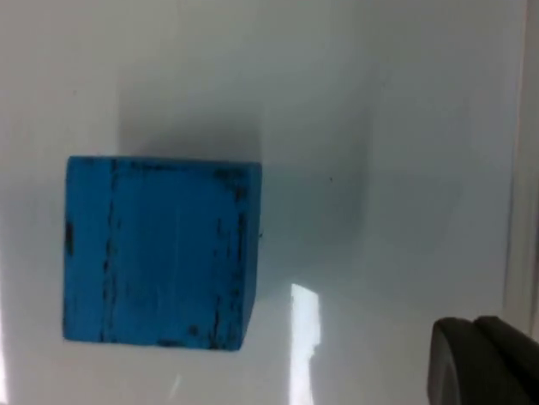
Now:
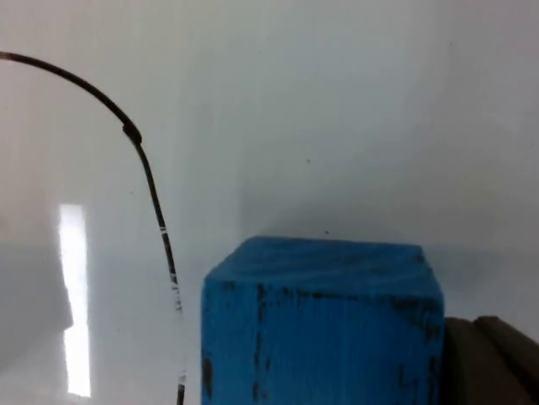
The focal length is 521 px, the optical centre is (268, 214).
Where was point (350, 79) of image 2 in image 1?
[104, 28]
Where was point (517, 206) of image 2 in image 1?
[233, 129]
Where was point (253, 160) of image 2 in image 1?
[30, 94]
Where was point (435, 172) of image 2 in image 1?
[173, 103]
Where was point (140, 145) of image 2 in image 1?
out of view
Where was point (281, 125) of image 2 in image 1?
[52, 66]
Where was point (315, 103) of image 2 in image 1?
[78, 47]
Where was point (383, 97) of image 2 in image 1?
[130, 43]
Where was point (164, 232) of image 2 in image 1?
out of view
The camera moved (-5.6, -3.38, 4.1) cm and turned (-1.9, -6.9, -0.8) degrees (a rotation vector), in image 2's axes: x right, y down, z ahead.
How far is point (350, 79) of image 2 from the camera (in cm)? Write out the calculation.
In image 1: (104, 28)
Lens distortion: small
Corrected for the turn = (104, 28) rotated by (1.9, 6.9, 0.8) degrees = (172, 12)
Parallax in x = 172 - 350 = -178 px
Pixels from centre = 172 - 268 = -96 px
Depth = (focal length · move right - pixels from centre · move ahead) / parallax = (521 · (-5.6) - (-96) · 4.1) / (-178) = (-2917.6 - (-393.6)) / (-178) = -2524 / (-178) = 14.2 cm
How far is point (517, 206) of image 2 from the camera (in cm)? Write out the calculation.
In image 1: (233, 129)
Lens distortion: small
Corrected for the turn = (233, 129) rotated by (1.9, 6.9, 0.8) degrees = (297, 111)
Parallax in x = 297 - 517 = -220 px
Pixels from centre = 297 - 268 = 29 px
Depth = (focal length · move right - pixels from centre · move ahead) / parallax = (521 · (-5.6) - 29 · 4.1) / (-220) = (-2917.6 - 118.9) / (-220) = -3036.5 / (-220) = 13.8 cm
